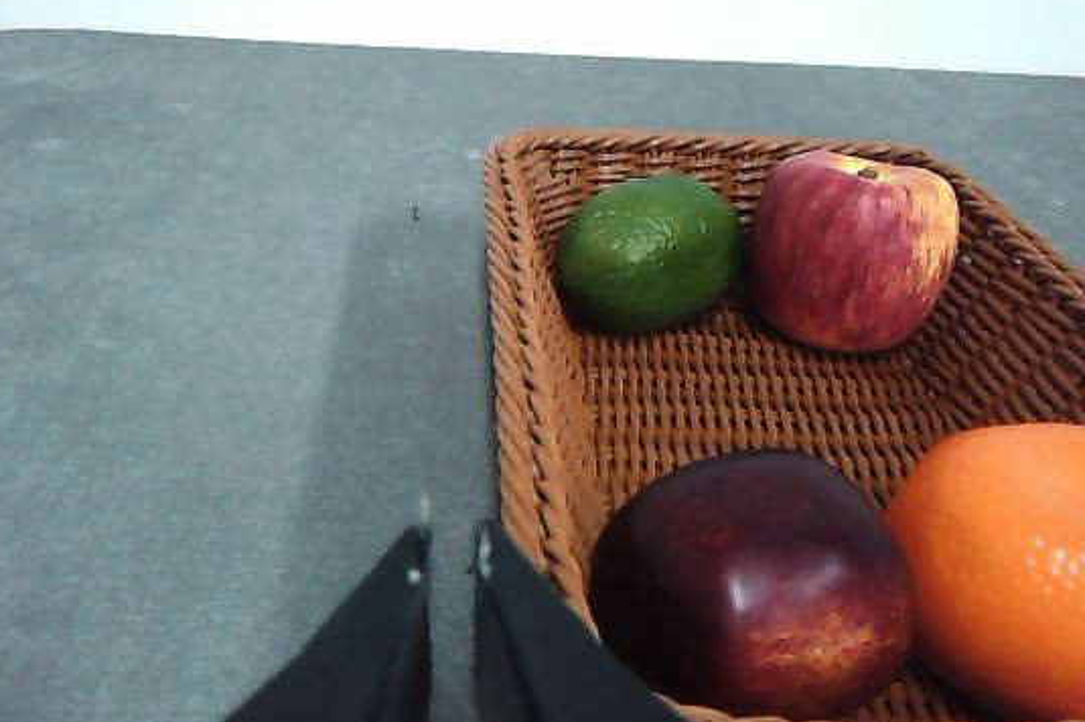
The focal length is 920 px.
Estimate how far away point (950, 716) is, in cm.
22.4
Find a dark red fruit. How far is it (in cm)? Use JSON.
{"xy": [759, 585], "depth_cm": 18.8}
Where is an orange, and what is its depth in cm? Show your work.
Location: (1004, 562)
Edges: (985, 428), (985, 700)
Size in pixels = 700 - 428 = 272 px
Real size ~ 6.4 cm
Distance from the camera = focal length * real size / size in pixels = 920 * 6.4 / 272 = 21.6 cm
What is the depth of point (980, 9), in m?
0.698
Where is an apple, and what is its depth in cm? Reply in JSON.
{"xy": [852, 246], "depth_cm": 31.8}
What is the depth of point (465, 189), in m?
0.500
